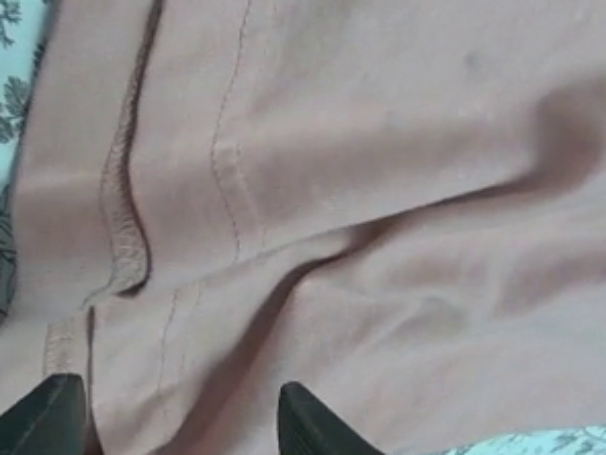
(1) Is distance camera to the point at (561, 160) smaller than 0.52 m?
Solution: Yes.
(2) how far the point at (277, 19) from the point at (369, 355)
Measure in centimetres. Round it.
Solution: 12 cm.
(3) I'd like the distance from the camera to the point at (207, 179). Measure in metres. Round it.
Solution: 0.18 m.
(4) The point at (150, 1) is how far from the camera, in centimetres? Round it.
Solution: 15 cm.
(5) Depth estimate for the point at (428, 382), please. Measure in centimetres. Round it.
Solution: 28 cm.
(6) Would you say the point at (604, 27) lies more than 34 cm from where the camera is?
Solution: No.
